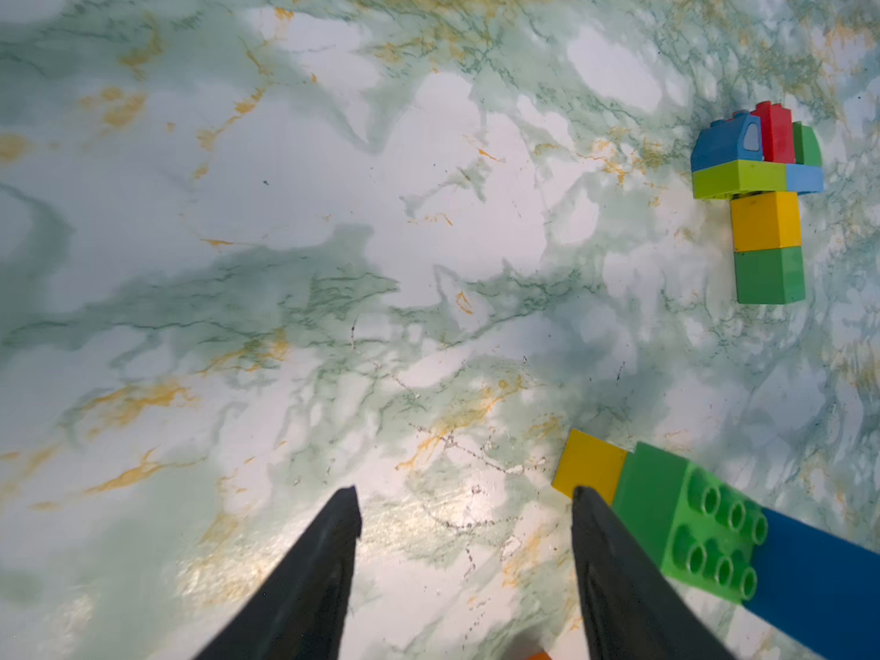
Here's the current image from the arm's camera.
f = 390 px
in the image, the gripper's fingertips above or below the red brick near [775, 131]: below
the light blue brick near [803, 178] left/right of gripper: right
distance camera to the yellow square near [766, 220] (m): 0.290
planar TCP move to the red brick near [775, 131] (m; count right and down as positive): 0.230, -0.053
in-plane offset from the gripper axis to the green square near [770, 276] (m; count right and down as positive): 0.231, 0.037
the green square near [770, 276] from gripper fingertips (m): 0.308
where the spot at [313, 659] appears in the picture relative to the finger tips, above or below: below
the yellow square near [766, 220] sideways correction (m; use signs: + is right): 0.228
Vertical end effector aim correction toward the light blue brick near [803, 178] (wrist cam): up
